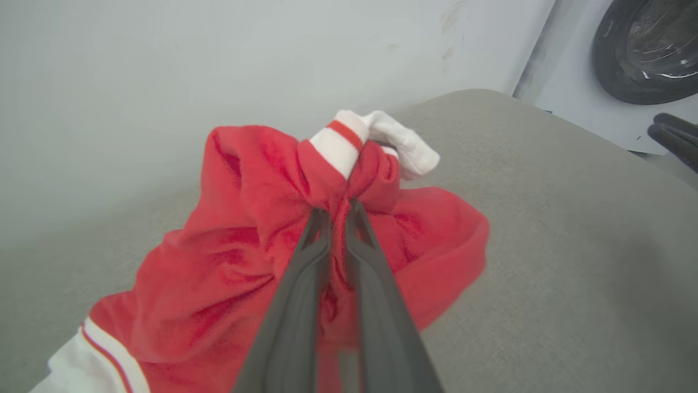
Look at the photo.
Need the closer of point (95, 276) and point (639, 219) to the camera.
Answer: Point (95, 276)
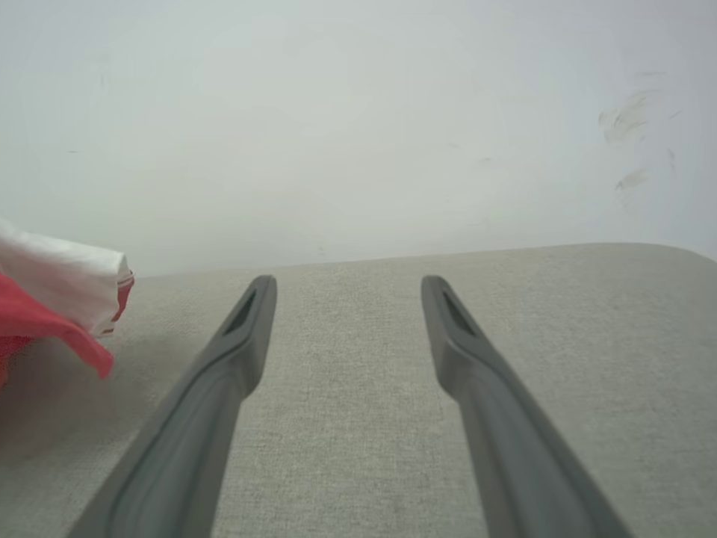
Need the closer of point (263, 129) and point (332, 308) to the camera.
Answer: Point (332, 308)
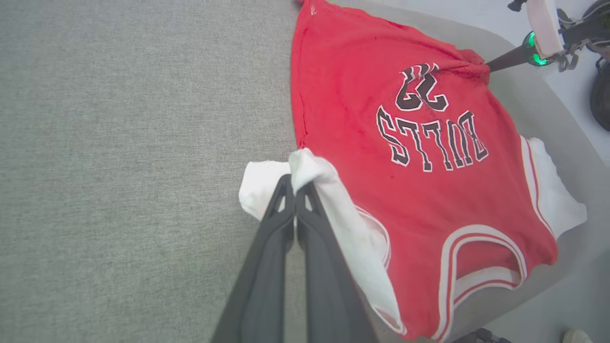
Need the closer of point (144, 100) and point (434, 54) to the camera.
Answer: Point (144, 100)
